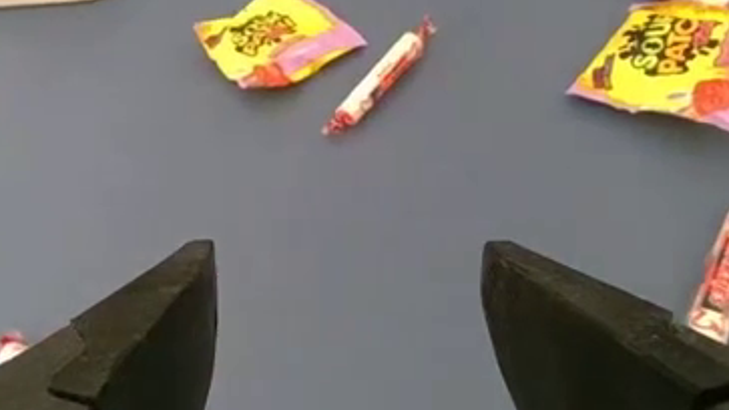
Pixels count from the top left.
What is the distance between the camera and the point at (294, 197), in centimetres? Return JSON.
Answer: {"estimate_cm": 30.4}
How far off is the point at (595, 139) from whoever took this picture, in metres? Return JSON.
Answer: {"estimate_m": 0.298}
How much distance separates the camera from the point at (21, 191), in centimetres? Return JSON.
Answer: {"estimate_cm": 33.5}
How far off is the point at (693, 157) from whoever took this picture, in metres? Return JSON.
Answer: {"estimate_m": 0.285}
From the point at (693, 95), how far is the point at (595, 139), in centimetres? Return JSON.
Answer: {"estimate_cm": 4.2}
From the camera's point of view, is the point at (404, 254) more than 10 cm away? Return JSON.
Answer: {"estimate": true}
